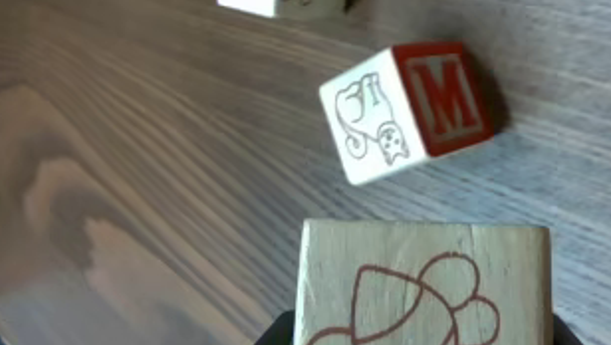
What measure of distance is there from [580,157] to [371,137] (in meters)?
0.053

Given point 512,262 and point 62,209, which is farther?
point 62,209

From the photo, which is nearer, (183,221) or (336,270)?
(336,270)

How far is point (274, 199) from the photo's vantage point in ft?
0.841

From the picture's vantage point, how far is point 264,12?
190 mm

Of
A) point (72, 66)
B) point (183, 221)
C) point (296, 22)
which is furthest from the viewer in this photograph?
point (72, 66)

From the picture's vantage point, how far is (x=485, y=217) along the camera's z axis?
0.181 meters

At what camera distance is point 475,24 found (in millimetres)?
169

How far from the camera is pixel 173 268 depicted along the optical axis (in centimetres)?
33.2

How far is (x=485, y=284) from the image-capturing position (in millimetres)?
78

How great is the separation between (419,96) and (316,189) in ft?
0.283

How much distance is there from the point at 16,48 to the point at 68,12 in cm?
8.6

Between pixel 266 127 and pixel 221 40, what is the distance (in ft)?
0.137

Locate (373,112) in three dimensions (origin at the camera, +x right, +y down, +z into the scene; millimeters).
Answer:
(18, -15, 163)

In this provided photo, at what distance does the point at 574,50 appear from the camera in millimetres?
148

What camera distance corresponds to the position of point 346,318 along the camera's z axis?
0.269ft

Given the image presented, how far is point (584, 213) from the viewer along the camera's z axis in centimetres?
15.6

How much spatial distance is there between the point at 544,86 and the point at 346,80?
52 millimetres

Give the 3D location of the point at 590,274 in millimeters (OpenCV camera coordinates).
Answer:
(73, 27, 159)

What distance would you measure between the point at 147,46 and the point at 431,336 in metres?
0.257

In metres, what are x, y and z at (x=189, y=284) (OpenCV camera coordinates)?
(-0.052, 0.052, 0.323)

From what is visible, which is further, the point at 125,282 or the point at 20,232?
the point at 20,232

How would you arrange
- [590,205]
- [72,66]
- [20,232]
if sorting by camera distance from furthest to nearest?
[20,232] → [72,66] → [590,205]
